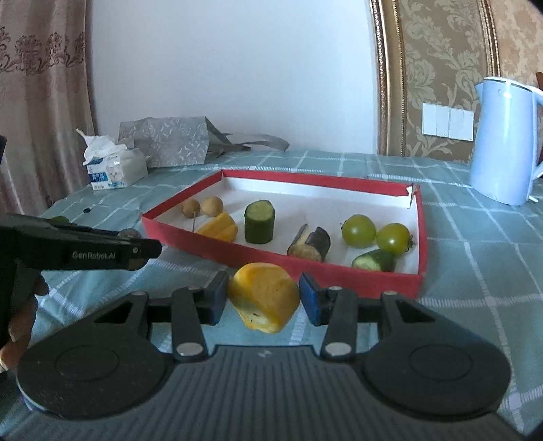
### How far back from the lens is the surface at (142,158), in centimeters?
56.4 cm.

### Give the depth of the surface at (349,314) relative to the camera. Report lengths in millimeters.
72 mm.

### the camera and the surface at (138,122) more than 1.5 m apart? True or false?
False.

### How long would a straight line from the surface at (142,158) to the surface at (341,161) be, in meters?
0.473 m.

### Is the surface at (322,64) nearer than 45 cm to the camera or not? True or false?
False.

